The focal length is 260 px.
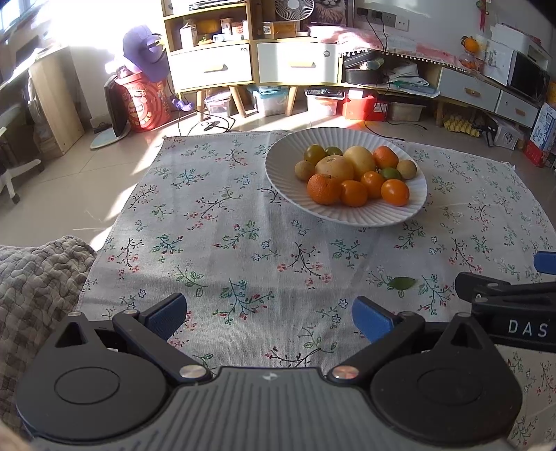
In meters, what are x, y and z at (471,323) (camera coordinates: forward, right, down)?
(0.072, 0.076, 0.032)

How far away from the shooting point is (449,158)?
0.393 metres

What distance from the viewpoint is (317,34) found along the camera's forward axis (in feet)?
2.922

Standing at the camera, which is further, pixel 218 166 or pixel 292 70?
pixel 292 70

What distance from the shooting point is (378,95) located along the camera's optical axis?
1.058 metres

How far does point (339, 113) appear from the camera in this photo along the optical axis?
119.3 cm

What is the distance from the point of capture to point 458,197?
32.3 centimetres

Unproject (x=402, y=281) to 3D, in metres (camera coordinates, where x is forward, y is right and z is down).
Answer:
(0.241, 0.137, 0.045)

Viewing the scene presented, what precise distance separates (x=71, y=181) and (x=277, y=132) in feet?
3.895

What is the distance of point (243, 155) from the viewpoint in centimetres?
39.0

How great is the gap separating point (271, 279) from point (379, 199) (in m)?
0.168

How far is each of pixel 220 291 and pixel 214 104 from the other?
1.198 m

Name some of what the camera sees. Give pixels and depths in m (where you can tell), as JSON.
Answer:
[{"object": "floral cloth", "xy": [226, 226], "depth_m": 0.296}, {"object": "white ribbed plate", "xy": [410, 208], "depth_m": 0.259}, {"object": "yellow pear-like fruit", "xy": [334, 167], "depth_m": 0.298}, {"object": "red bag", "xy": [142, 104], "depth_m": 1.103}, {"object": "quilted grey blanket", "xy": [38, 278]}, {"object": "green leaf", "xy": [401, 282], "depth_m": 0.241}]

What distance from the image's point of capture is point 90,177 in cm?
100.9

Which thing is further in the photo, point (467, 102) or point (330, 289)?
point (467, 102)

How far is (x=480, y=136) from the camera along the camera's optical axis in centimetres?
112.7

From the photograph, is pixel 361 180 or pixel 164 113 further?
pixel 164 113

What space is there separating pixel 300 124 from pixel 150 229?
1037mm
